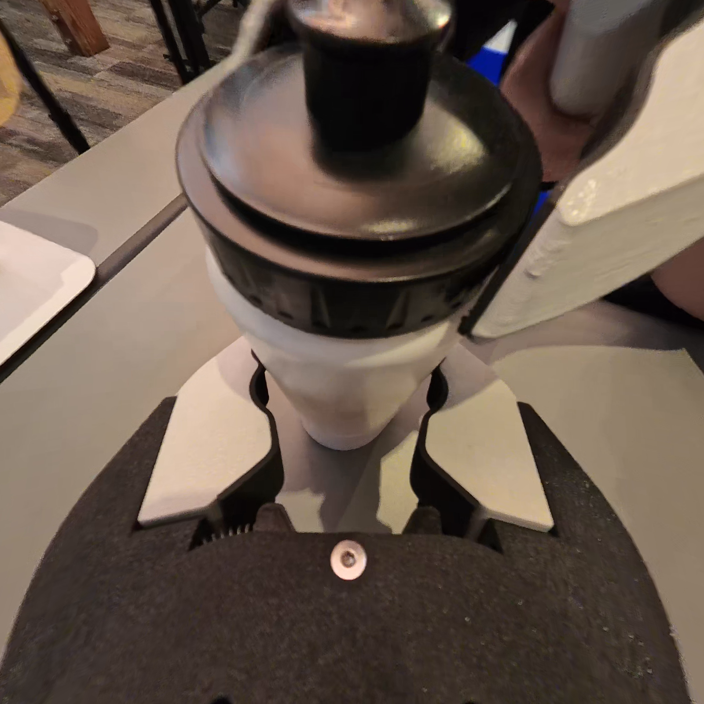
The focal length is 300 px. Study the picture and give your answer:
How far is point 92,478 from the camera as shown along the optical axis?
210 mm

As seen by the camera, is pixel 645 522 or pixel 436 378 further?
pixel 645 522

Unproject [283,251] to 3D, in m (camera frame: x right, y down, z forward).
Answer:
(-0.010, -0.015, 0.043)

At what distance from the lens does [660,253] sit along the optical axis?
4.4cm

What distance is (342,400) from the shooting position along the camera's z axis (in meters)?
0.08

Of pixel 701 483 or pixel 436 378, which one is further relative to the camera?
pixel 701 483

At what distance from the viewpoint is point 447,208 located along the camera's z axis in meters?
0.04

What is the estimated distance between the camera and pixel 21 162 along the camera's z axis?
1466mm

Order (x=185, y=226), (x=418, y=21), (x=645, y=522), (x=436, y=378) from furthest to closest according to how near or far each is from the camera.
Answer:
(x=185, y=226) > (x=645, y=522) > (x=436, y=378) > (x=418, y=21)

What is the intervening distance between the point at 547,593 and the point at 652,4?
129 mm

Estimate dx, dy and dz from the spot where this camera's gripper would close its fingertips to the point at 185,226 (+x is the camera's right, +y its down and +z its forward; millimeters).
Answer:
(-182, -130, 180)

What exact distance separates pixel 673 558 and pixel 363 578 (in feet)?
0.94

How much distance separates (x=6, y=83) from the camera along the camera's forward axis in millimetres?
190

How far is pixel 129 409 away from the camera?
23.2cm

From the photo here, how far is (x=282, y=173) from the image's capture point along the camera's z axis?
4.3cm

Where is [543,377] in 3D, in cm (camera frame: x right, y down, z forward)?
(16.8, 2.2, 25.9)

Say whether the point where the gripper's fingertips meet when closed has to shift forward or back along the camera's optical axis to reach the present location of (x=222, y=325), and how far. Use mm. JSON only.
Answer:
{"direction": "forward", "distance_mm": 125}

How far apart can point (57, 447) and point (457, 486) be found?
288 mm

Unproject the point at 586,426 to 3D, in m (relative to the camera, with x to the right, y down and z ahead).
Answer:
(0.191, 0.061, 0.241)

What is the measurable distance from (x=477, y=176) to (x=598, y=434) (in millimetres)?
280

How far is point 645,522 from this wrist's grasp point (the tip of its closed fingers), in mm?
255

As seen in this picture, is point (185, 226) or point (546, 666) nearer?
point (546, 666)

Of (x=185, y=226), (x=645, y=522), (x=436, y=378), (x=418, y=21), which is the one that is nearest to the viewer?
(x=418, y=21)

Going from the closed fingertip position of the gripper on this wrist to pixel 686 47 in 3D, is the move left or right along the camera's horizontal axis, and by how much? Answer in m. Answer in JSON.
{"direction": "right", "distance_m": 0.046}

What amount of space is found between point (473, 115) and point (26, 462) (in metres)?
0.33

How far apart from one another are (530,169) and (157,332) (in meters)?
0.29

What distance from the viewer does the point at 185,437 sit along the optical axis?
0.07 meters
